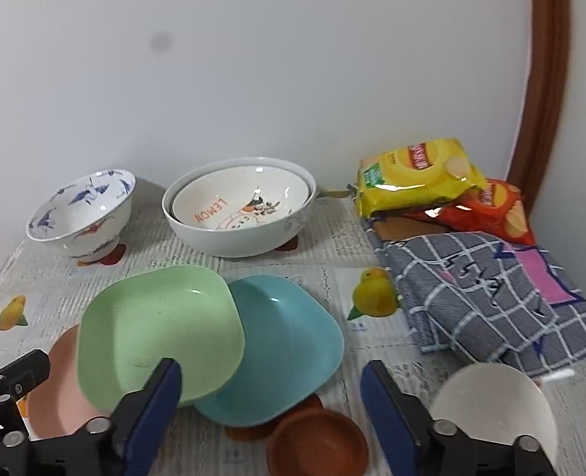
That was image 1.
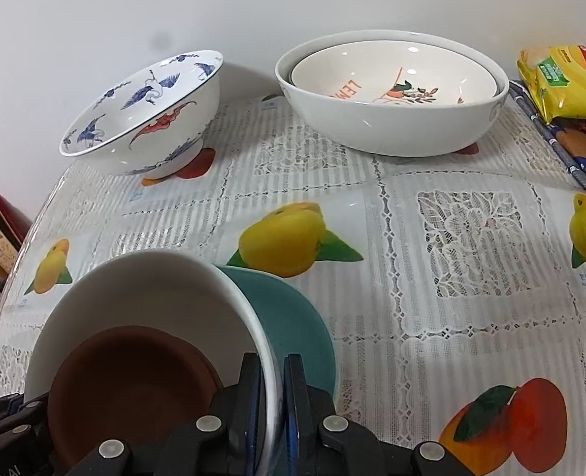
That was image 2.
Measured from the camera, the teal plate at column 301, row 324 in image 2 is 13 centimetres away.
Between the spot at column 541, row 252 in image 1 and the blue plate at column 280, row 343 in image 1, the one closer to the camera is the blue plate at column 280, row 343 in image 1.
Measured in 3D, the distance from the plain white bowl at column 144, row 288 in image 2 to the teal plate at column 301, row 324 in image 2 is 7 centimetres.
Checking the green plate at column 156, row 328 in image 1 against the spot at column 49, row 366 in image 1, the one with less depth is the spot at column 49, row 366 in image 1.
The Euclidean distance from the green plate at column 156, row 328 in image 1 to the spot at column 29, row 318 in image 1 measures 23 centimetres.
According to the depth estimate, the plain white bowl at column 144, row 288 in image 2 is 13 centimetres from the camera.
